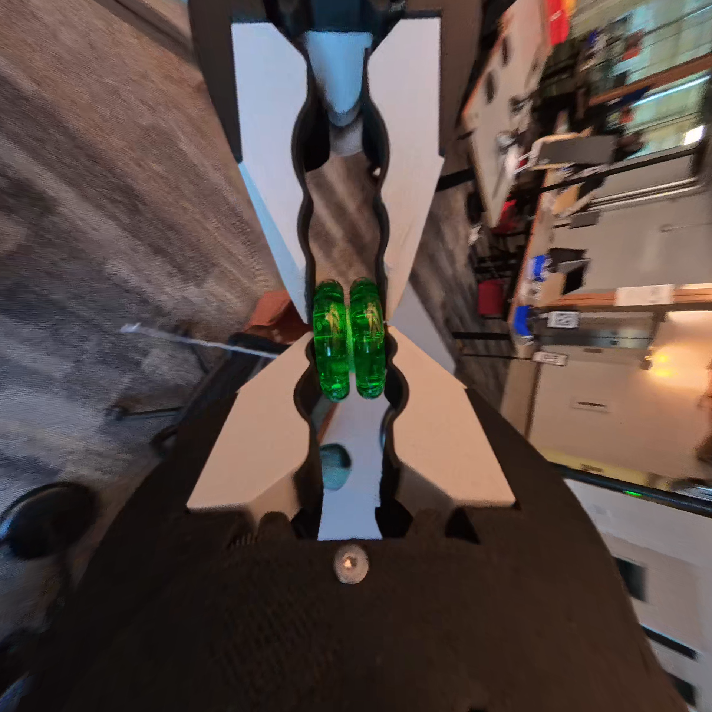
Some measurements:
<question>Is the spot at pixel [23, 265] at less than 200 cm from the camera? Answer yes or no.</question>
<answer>yes</answer>
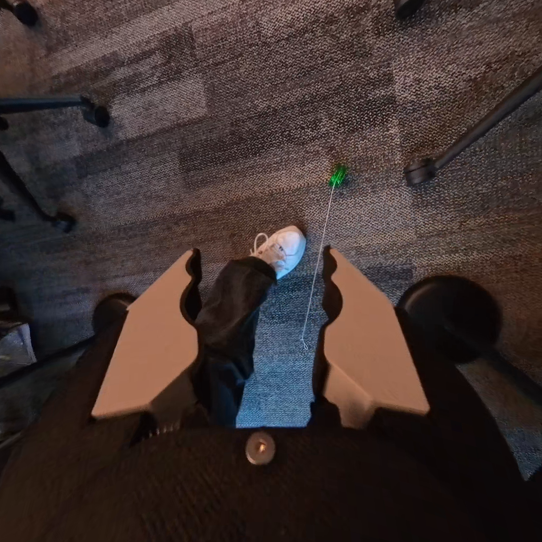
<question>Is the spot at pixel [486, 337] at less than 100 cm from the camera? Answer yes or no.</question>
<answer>yes</answer>
